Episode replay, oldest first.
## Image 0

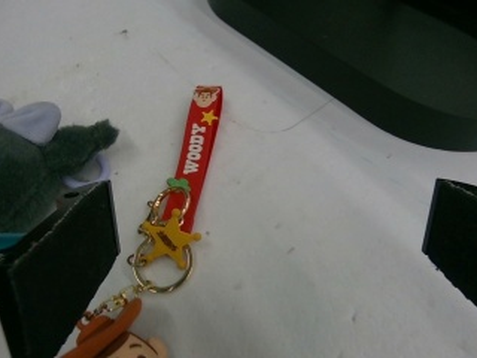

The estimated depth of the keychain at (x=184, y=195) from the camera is 17.8 centimetres.
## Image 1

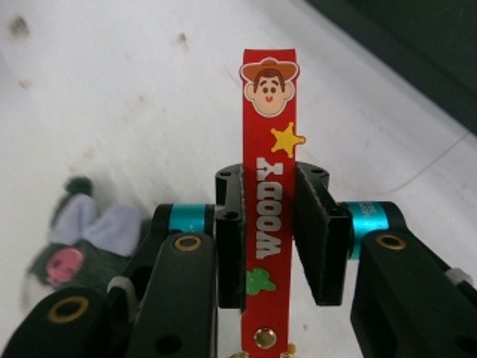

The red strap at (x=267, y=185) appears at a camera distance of 10.1 centimetres.
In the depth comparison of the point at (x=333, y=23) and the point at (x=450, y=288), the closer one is the point at (x=450, y=288).
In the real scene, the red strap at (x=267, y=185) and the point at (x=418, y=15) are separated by 14.9 centimetres, point to point.
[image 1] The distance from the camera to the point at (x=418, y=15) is 17.7 centimetres.
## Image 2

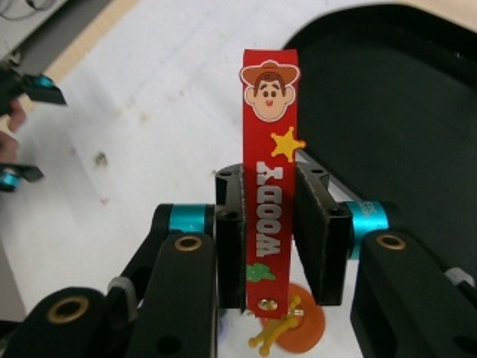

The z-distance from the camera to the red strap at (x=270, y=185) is 10.1 centimetres.
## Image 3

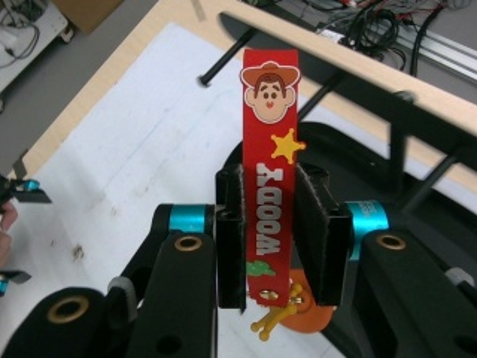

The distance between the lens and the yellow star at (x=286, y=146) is 9.6 centimetres.
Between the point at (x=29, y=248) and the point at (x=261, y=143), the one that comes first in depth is the point at (x=261, y=143).
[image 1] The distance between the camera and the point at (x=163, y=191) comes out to 20.0 centimetres.
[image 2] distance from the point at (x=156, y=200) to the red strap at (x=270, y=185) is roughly 25.5 centimetres
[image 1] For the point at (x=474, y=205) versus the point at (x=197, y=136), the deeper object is the point at (x=197, y=136).
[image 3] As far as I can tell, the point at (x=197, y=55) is 46.5 centimetres from the camera.
